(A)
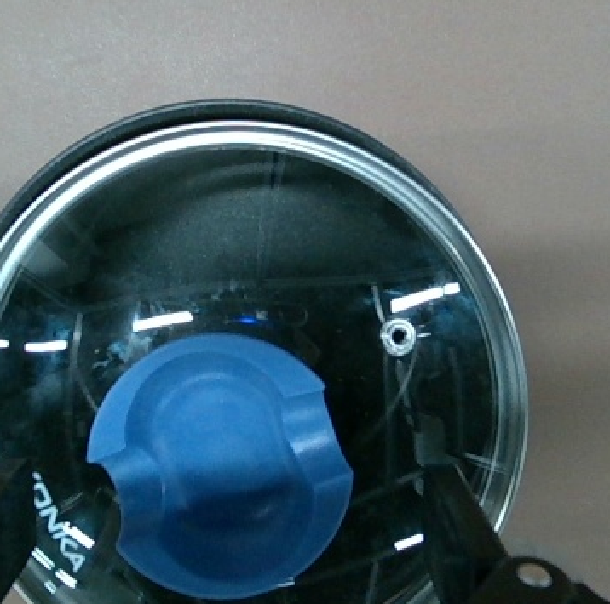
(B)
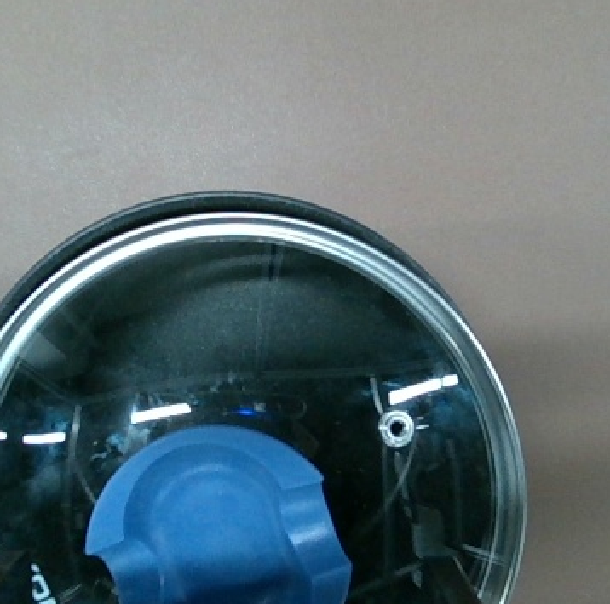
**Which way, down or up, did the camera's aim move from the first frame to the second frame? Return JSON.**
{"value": "up"}

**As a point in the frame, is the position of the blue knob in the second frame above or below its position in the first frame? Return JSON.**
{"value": "below"}

